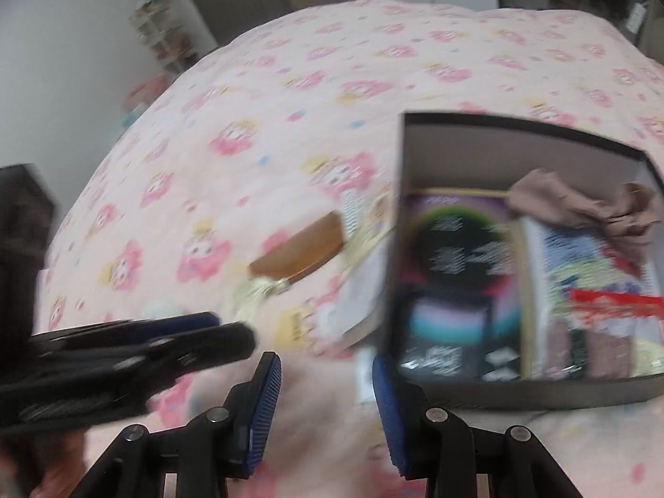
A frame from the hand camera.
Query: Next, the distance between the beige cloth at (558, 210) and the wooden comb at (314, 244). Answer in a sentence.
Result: The real-world distance between the beige cloth at (558, 210) and the wooden comb at (314, 244) is approximately 23.3 centimeters.
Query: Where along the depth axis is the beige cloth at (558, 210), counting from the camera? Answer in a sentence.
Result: Seen from the camera, the beige cloth at (558, 210) lies at a depth of 18.9 centimeters.
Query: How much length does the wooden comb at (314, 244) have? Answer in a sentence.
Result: End to end, the wooden comb at (314, 244) spans about 8.6 centimeters.
